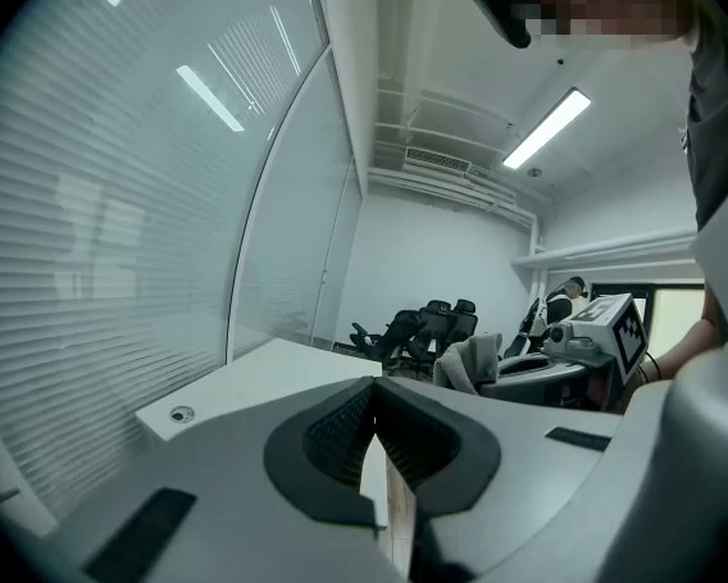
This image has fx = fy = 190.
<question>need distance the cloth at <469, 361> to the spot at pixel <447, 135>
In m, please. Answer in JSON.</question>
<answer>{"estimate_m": 2.588}</answer>
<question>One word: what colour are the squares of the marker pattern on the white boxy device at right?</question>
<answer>Black</answer>
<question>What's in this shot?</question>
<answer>A wide-angle gripper view of a white room with a white table, frosted or blind-covered glass panels on the left, black office chairs at the back, and people and another device with a grey cloth on the right.</answer>
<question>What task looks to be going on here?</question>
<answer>Handling a grey cloth with grippers, possibly folding it</answer>
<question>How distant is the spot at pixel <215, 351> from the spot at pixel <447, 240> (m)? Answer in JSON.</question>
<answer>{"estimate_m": 3.000}</answer>
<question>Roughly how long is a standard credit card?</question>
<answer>About 8.6 cm</answer>
